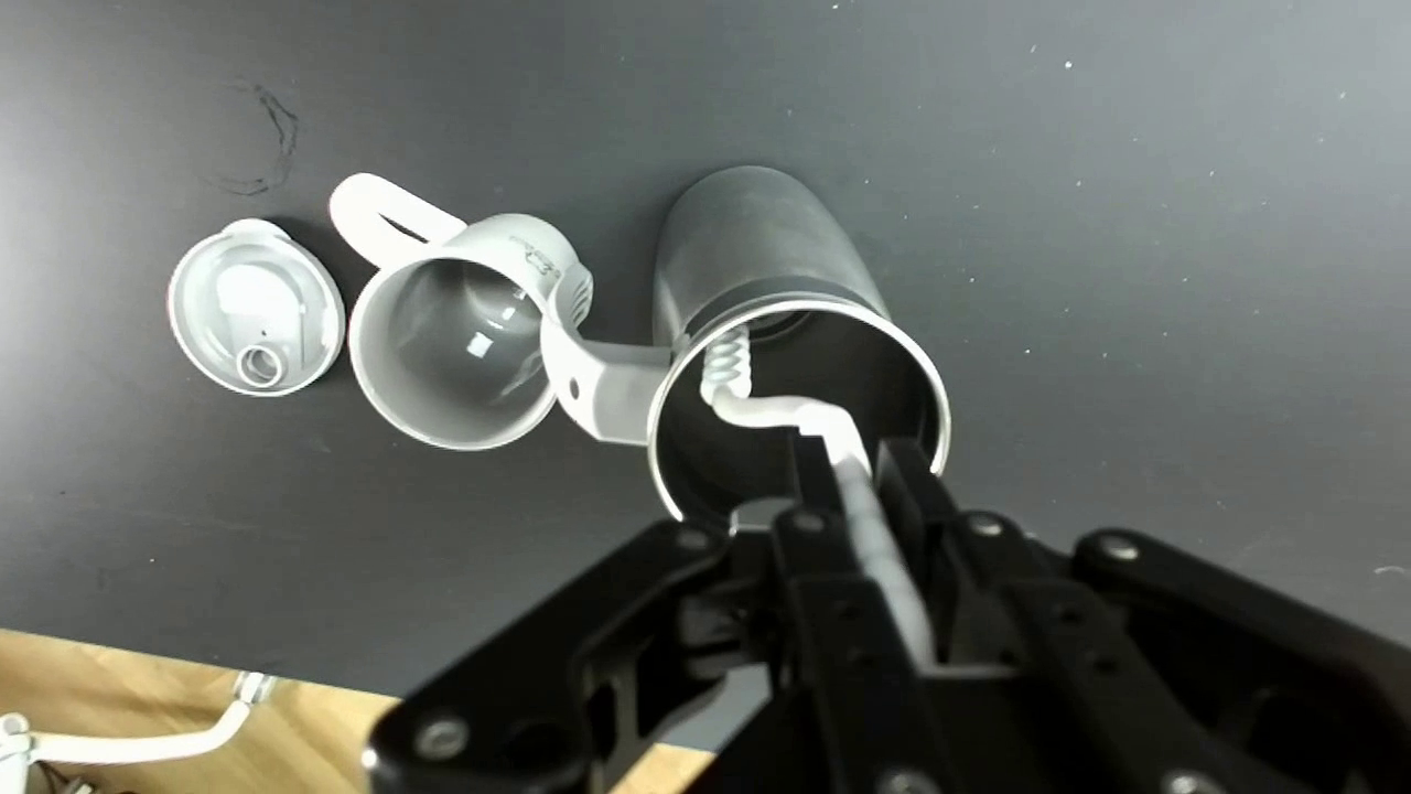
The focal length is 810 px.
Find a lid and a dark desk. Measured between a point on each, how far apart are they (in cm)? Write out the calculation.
Lid: pixel (257, 303), depth ≈ 42.7 cm
Dark desk: pixel (1156, 331), depth ≈ 46.1 cm
Difference across the image ≈ 49.3 cm
Depth difference = 46.1 - 42.7 = 3.4 cm
Distance = sqrt(difference across the image^2 + depth difference^2) = sqrt(49.3^2 + 3.4^2) = 49.4 cm
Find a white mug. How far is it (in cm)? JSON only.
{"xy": [453, 331], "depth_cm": 38.0}
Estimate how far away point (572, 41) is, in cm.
39.4
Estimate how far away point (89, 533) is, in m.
0.493
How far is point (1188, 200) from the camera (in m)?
0.432
